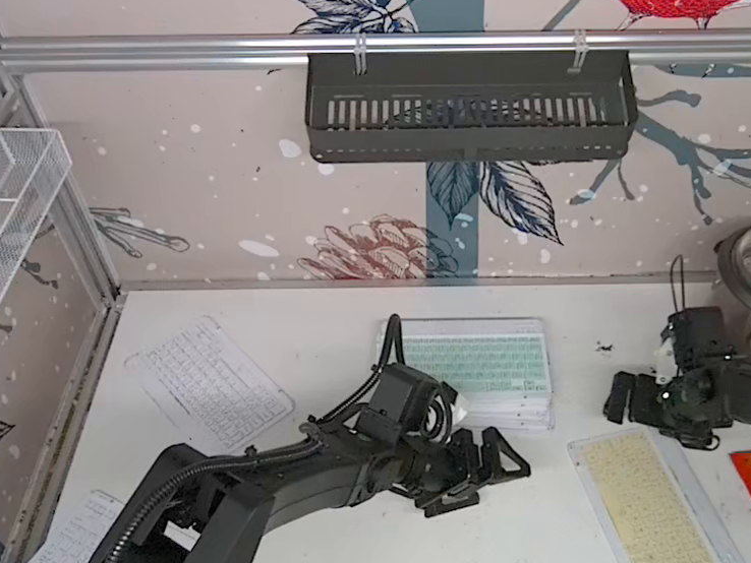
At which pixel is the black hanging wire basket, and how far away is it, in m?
(427, 116), 1.067 m
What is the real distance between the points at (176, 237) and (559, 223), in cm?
62.7
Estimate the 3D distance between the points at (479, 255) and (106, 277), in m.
0.628
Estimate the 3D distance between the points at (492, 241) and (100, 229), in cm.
63.6
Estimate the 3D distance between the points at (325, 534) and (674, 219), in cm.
74.0
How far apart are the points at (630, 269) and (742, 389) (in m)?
0.571
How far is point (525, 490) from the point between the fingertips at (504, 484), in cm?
9.1
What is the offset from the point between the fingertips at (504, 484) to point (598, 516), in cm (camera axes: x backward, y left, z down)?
-5.9, -13.0, 5.4
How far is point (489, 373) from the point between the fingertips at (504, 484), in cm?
21.4
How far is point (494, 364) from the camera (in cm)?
108.1
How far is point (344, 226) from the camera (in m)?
1.199
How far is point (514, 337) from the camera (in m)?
1.119
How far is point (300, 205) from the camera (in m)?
1.181
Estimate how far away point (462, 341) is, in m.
1.116
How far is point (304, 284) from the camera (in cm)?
127.3
